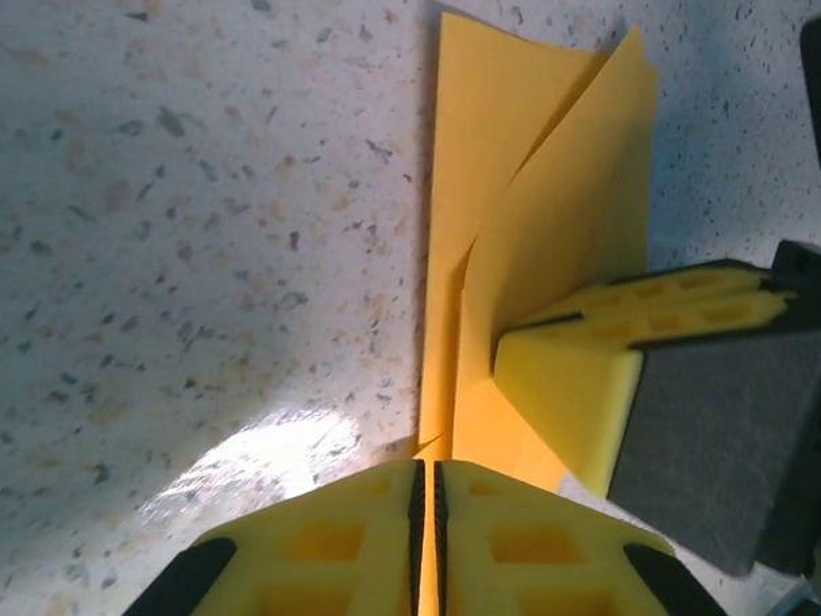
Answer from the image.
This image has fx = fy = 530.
Give the sideways, vertical and forward/back distances from the fingertips to the orange-yellow paper at <544, 126>. Answer in centimetres. Round it.
The orange-yellow paper at <544, 126> is 3 cm right, 5 cm up and 7 cm forward.
